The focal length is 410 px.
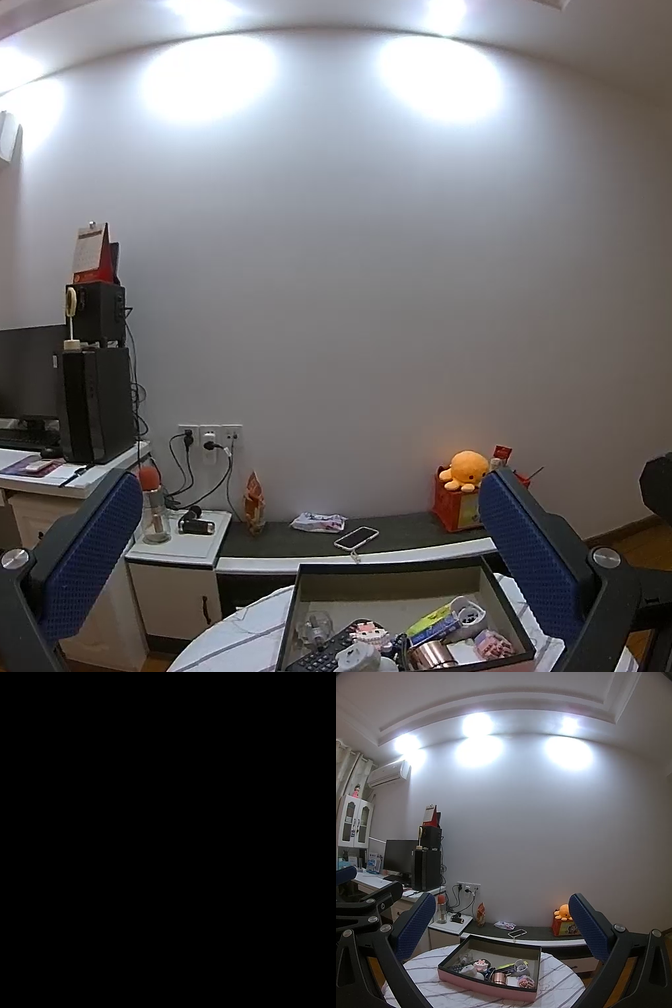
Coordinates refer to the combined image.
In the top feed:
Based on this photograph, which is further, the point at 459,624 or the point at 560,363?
the point at 560,363

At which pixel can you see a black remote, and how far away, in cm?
(324,656), 36.0 cm

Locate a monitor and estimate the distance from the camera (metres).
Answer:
(19,374), 1.187 metres

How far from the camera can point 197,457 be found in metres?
1.399

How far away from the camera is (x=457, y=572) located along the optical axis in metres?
0.513

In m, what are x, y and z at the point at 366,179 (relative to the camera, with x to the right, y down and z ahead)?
(0.125, -0.609, 1.501)

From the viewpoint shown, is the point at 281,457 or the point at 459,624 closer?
the point at 459,624

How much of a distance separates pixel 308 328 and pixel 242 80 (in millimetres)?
1112

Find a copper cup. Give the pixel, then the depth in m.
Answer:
[429,653], 0.333 m

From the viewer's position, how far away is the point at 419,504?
1.491 m

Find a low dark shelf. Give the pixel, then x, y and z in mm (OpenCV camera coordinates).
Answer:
(403, 539), at (242, 694, 1262)

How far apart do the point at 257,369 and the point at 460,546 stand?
94.2cm

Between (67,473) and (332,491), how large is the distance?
0.940 meters

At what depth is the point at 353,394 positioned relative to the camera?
4.832 feet

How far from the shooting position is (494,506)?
0.099 m

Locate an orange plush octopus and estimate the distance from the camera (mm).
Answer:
(469, 469), 1310 mm

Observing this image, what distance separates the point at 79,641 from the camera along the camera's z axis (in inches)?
32.90

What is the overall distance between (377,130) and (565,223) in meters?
0.930

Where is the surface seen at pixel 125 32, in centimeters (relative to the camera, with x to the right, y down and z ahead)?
(-92.5, -142.0, 129.5)

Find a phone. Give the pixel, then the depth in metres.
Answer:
(357, 535), 1.294 metres

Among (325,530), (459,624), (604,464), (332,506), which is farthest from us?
(604,464)

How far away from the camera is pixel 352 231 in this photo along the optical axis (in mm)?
1489

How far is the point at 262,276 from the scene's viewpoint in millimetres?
1451
